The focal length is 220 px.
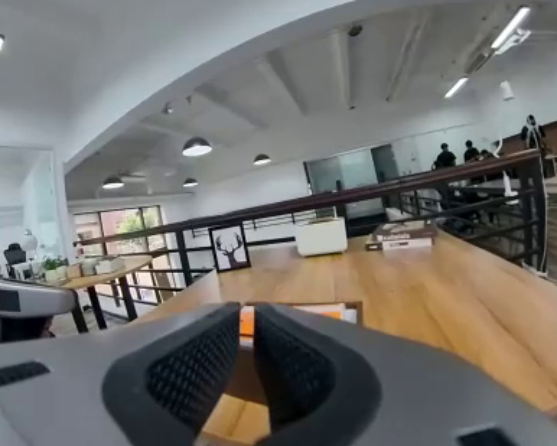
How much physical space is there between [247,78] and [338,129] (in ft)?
10.485

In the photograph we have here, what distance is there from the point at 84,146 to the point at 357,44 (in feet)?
15.704

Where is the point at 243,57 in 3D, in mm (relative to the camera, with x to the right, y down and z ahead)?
(-240, -1278, 1381)

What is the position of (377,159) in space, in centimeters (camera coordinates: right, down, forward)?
(289.8, -176.6, 598.9)

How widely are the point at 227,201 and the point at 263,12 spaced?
6154mm

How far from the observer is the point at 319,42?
3173 mm

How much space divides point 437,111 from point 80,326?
805.0 cm

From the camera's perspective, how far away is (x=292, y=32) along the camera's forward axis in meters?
1.220

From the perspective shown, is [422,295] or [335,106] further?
[335,106]

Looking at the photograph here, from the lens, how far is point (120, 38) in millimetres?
1535

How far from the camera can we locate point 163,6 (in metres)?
1.318

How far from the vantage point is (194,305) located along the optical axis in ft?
2.070

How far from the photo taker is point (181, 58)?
1.393 metres

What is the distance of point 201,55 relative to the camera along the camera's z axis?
1.339 metres

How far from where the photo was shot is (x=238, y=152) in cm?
673.6

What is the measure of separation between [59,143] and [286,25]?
3373 millimetres

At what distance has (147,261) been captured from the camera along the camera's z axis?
1469 millimetres

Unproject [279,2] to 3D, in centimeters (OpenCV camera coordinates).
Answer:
(6.7, -156.1, 110.9)

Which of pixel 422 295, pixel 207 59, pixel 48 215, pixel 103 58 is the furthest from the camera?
pixel 48 215

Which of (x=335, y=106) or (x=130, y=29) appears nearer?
(x=130, y=29)

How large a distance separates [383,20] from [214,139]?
5.295 metres

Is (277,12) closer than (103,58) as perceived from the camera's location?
Yes

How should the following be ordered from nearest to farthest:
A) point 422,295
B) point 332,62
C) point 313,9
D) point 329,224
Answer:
point 422,295, point 329,224, point 313,9, point 332,62
